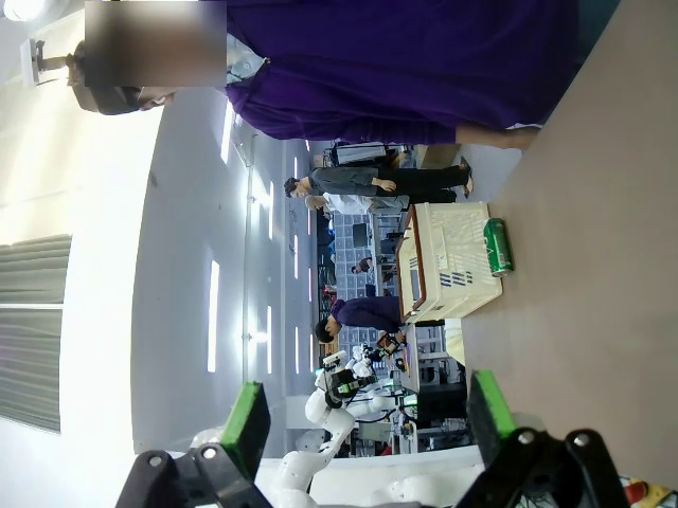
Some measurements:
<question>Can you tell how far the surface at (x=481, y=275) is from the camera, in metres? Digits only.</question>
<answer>0.89</answer>
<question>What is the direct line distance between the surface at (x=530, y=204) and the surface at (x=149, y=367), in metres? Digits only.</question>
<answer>2.17</answer>
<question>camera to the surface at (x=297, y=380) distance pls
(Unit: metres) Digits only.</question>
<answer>4.79</answer>
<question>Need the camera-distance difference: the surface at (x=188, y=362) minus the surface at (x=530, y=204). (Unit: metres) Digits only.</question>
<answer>1.79</answer>
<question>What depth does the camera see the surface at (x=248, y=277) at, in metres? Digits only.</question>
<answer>3.61</answer>
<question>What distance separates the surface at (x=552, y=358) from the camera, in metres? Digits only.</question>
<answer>0.63</answer>
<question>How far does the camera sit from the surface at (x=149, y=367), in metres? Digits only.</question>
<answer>2.05</answer>
